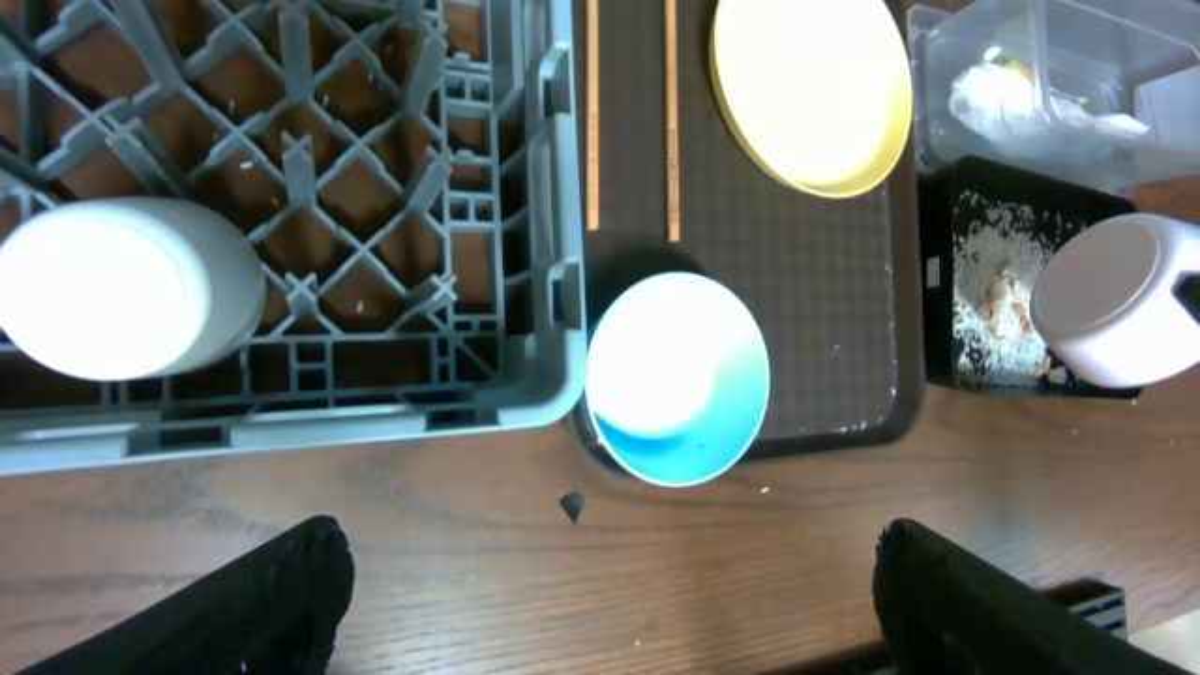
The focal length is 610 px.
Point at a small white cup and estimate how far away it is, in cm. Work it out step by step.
Location: (132, 270)
Edges: (133, 197), (133, 377)
Apparent size = 377 − 197 = 180 px
True size ≈ 5.9 cm
Distance from the camera = focal length × true size / apparent size = 610 × 5.9 / 180 = 20.0 cm
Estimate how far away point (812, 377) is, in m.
0.44
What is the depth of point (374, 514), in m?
0.32
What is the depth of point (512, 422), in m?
0.25
